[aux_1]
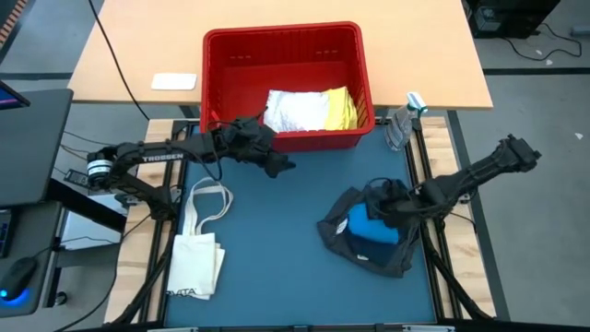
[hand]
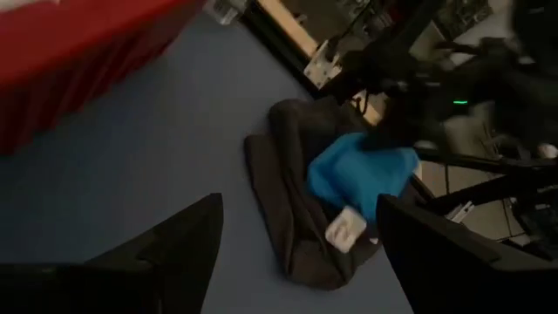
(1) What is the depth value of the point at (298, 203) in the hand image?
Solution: 38.8 centimeters
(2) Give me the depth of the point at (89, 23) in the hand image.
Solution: 11.7 centimeters
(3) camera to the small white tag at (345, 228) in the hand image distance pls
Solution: 37.0 centimeters
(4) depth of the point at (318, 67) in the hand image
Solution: 61.8 centimeters
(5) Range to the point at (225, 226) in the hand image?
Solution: 33.6 centimeters
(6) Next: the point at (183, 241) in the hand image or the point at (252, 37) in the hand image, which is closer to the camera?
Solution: the point at (183, 241) in the hand image
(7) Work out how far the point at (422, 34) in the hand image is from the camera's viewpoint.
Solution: 49.1 centimeters
